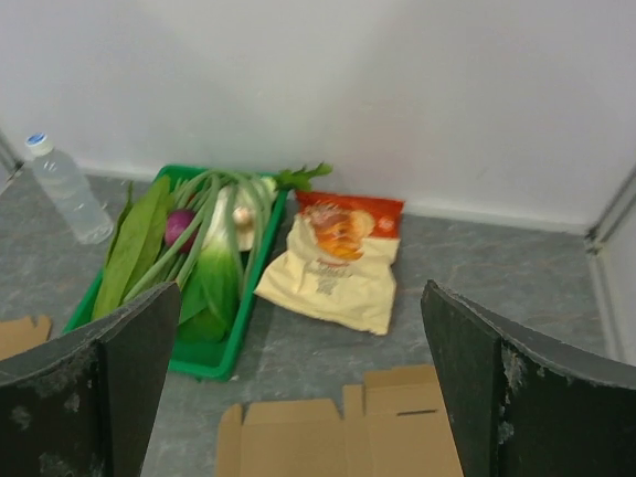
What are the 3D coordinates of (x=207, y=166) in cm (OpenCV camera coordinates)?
(-21.7, -14.1, 83.7)

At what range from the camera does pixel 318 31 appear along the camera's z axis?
0.59 meters

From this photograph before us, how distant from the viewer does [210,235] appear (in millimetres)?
660

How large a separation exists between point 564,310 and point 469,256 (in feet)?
0.51

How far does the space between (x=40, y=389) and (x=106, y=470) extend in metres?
0.04

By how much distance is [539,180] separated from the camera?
0.70 meters

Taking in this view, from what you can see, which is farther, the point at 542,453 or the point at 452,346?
the point at 452,346

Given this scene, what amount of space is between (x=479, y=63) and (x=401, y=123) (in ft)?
0.46

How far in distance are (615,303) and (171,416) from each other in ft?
2.14

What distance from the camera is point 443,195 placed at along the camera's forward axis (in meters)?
0.77

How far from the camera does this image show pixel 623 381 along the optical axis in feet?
0.22

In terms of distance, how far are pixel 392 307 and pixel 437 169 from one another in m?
0.25

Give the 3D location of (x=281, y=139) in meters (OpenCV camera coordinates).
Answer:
(-0.065, -0.172, 0.751)

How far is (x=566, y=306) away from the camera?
64.6cm

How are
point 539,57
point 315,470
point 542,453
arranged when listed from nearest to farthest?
point 542,453, point 315,470, point 539,57

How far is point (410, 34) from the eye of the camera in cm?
57.4

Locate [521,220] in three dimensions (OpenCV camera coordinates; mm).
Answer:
(351, -32, 752)

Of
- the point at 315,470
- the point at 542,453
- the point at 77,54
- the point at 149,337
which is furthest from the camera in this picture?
the point at 77,54

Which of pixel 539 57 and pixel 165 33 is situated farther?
pixel 165 33

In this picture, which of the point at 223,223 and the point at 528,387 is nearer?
the point at 528,387

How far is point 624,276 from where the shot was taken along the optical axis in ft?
2.14

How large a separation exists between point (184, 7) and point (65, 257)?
0.47m

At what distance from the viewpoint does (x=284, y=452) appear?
53.1 centimetres
